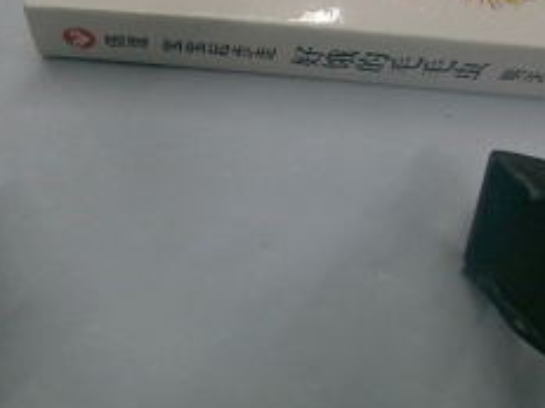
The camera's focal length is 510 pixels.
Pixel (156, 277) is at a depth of 3.7 inches.
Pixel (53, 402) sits 3.3 inches from the camera.
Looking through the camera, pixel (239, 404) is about 3.5 inches away.
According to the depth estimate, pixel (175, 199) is 3.9 inches from the camera.
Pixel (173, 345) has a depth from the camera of 3.5 inches.
